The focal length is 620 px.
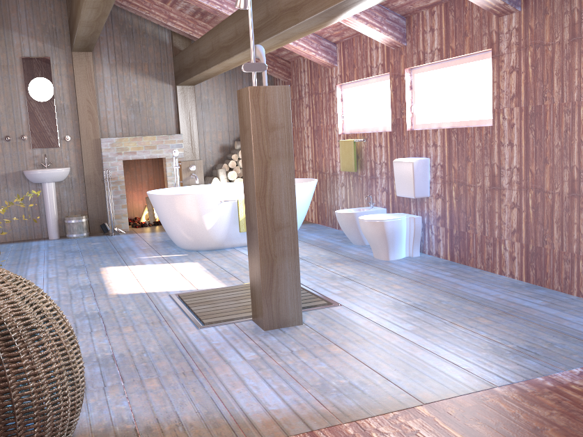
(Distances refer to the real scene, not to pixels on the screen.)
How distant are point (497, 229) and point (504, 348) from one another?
176cm

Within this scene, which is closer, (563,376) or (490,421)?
(490,421)

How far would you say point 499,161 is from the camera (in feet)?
15.6

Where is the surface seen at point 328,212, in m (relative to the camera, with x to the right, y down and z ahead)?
(0.47, -0.08, 7.92)

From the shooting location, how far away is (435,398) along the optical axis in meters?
2.72

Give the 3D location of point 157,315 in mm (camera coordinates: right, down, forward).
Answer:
(-932, 673, 4262)

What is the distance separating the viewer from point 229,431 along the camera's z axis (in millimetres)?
2504

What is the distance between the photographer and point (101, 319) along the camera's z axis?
423 centimetres

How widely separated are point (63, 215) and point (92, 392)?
593 centimetres

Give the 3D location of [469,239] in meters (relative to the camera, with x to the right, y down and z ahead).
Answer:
(1.49, 0.17, 5.20)

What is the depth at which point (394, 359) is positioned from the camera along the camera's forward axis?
10.5 ft

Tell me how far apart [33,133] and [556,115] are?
21.6ft

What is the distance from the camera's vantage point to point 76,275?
574 centimetres

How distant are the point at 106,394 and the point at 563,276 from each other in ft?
10.1

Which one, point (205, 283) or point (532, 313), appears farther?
point (205, 283)

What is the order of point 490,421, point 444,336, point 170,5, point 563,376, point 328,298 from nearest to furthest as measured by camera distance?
point 490,421
point 563,376
point 444,336
point 328,298
point 170,5

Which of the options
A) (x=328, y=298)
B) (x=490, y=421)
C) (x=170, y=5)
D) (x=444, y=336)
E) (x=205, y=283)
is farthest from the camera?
(x=170, y=5)

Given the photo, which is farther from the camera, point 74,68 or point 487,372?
point 74,68

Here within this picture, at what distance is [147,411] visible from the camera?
274 centimetres

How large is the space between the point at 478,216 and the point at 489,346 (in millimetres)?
1943

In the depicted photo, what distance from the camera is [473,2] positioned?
4.49 meters

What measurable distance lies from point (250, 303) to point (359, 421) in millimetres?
1978

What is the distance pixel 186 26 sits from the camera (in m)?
8.09
